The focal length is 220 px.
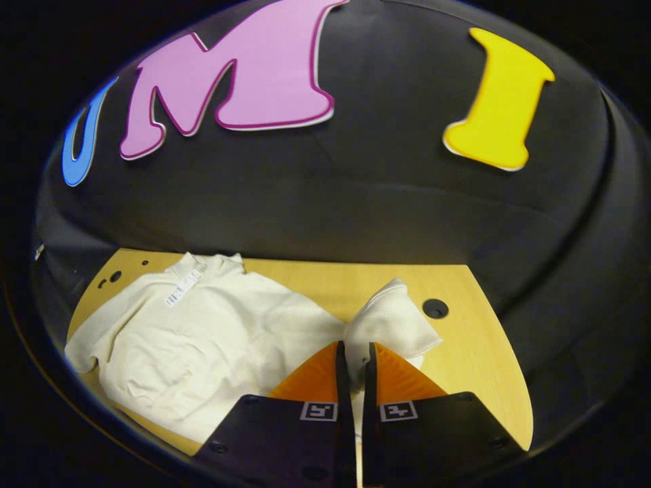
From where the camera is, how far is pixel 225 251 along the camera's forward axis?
465 mm

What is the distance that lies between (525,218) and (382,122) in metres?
0.36

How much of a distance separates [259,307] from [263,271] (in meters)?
0.12

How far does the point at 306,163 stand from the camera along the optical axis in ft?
0.91

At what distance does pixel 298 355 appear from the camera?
0.29m

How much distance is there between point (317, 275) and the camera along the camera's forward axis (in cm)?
43.9

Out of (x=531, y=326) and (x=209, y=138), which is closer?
(x=209, y=138)

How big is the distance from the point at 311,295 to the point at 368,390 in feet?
1.07

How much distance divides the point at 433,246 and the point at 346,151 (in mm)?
271

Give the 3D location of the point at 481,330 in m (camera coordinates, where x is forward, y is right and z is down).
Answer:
(0.283, 0.271, 0.176)

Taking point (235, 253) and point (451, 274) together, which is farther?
point (235, 253)

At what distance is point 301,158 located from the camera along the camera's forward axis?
0.895 feet

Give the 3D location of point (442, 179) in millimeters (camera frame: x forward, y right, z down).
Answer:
(278, 172, -113)

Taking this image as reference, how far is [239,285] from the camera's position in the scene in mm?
406

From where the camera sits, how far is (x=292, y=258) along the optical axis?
1.514ft

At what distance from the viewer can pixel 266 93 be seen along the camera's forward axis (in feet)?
0.65

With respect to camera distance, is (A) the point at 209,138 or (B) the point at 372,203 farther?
(B) the point at 372,203

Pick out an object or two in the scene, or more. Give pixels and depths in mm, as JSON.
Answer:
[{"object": "white tag", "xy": [182, 289], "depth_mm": 384}]
